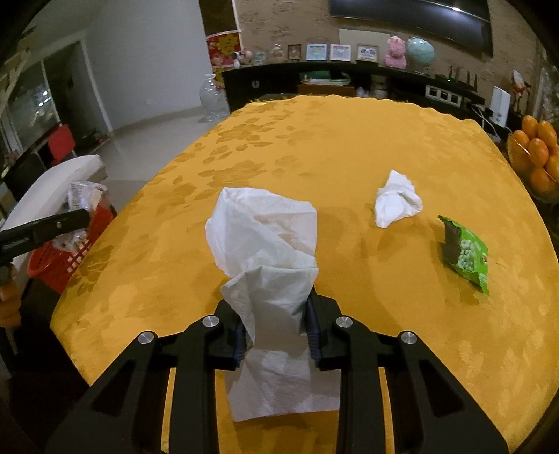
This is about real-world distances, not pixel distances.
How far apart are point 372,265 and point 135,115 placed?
3.35 m

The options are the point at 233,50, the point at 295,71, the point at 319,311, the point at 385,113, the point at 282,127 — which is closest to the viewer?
the point at 319,311

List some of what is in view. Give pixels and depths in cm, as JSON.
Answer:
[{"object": "white paper towel", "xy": [266, 251], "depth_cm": 9.9}]

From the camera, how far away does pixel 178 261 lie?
6.51 inches

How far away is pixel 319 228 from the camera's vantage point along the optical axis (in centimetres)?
17.3

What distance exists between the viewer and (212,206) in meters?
0.21

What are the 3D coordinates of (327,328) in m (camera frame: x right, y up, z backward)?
(0.019, -0.038, -0.075)

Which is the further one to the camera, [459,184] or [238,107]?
[238,107]

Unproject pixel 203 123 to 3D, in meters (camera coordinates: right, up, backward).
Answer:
(-0.660, 0.936, -1.654)

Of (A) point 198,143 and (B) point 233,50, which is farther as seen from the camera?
(B) point 233,50

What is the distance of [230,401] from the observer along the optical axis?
0.09 m

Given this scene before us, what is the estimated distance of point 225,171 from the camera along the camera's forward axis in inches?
9.85

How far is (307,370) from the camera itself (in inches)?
3.64

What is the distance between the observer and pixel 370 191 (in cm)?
19.7

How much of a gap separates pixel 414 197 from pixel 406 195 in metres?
0.01

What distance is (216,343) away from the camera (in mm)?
69

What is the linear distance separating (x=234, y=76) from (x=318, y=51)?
0.57 metres

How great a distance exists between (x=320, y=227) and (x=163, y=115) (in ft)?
9.14
